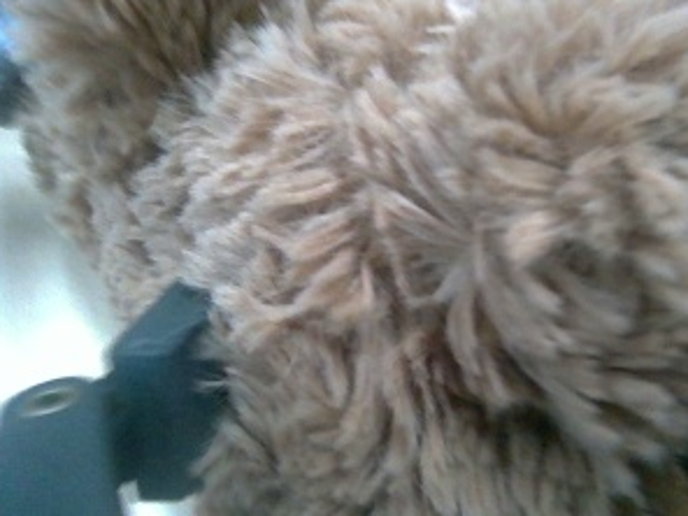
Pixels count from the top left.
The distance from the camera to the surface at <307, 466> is 3.0 inches.
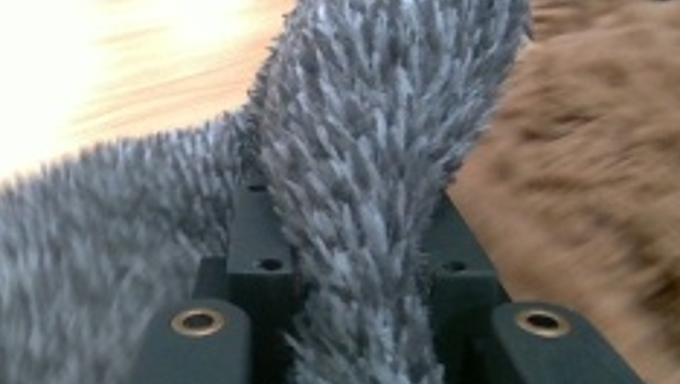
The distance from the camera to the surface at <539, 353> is 2.8 inches.
